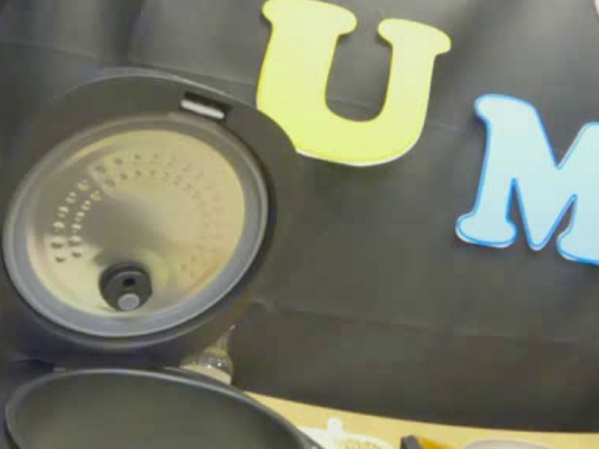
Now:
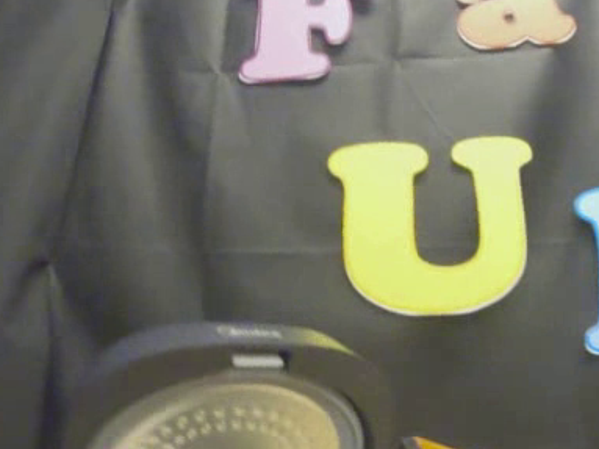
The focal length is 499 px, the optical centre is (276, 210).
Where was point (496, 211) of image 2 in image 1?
[404, 86]
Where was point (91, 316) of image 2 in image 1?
[1, 108]
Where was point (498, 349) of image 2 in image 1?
[376, 209]
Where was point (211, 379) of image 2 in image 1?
[154, 119]
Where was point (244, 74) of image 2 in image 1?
out of view
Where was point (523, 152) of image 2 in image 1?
[442, 44]
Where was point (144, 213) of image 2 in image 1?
[76, 25]
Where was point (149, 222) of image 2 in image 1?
[78, 34]
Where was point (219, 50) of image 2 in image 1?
out of view
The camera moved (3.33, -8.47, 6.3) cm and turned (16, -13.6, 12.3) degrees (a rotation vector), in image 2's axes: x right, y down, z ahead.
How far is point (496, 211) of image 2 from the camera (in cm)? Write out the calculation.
Match in image 1: (404, 86)
Lens distortion: too large to triangulate
Depth ≈ 80.9 cm
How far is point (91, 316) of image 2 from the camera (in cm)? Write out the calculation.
Match in image 1: (1, 108)
Lens distortion: too large to triangulate
Depth ≈ 85.0 cm
